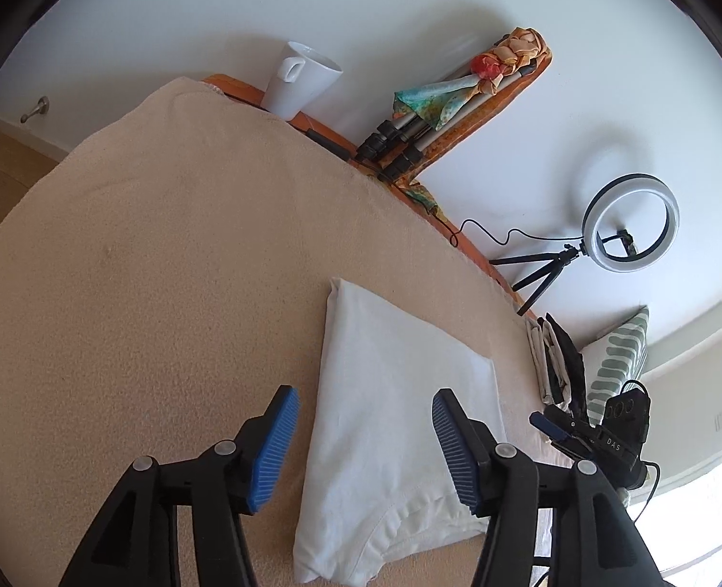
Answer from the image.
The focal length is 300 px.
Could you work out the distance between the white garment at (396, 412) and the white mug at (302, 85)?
36.3 centimeters.

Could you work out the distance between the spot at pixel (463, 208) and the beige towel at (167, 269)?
50.0 centimeters.

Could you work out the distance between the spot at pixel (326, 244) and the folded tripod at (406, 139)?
23.4 centimeters.

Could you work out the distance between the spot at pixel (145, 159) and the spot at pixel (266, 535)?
27.3 centimeters.

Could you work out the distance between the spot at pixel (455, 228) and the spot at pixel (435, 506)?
48.2 centimeters.

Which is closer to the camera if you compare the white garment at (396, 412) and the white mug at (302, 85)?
The white garment.

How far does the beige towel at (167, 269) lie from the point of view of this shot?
15.4 centimeters.

